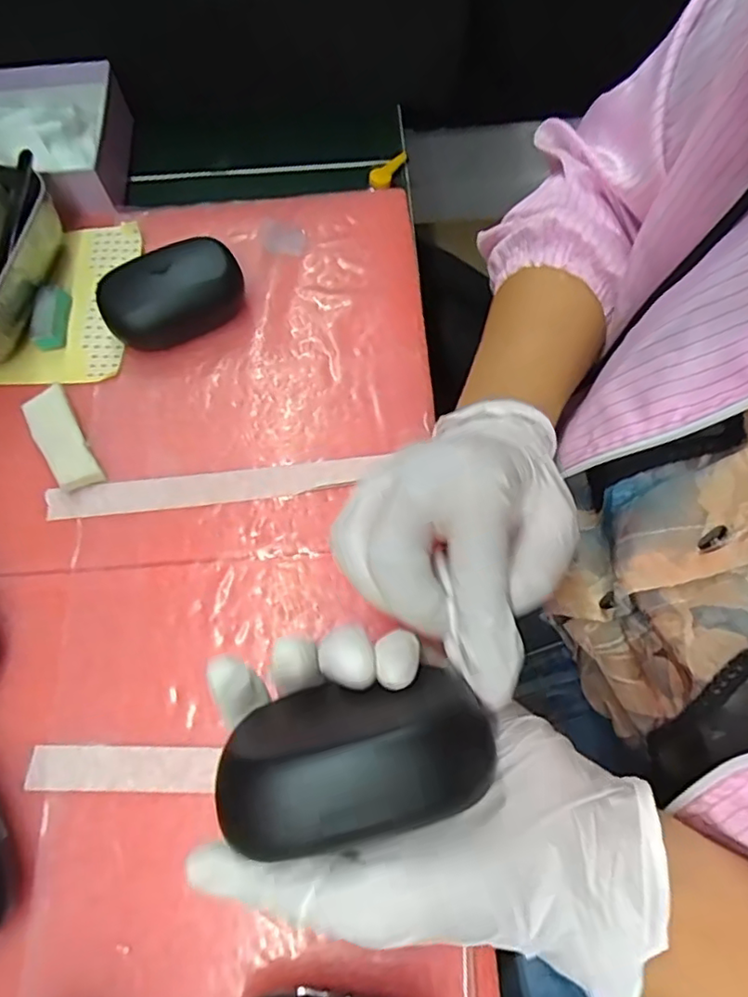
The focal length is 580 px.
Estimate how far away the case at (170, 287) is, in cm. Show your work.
Endpoints: (104, 321), (240, 267)
Physical size ~ 9.1 cm
Apparent size = sqrt((240 - 104)**2 + (321 - 267)**2) = 146 px
Depth = focal length * physical size / apparent size = 580 * 9.1 / 146 = 36.2 cm
